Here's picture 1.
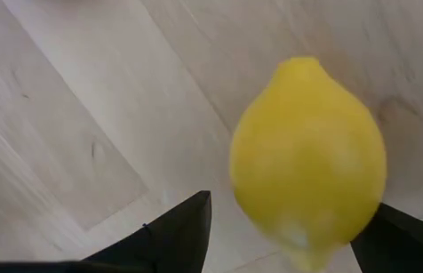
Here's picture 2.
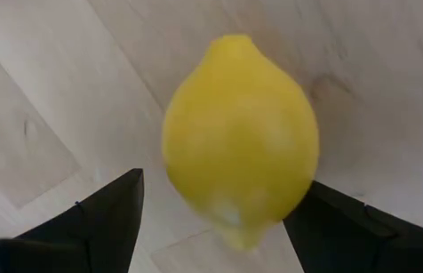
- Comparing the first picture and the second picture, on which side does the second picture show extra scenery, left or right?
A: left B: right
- B
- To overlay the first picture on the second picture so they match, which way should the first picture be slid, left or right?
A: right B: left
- B
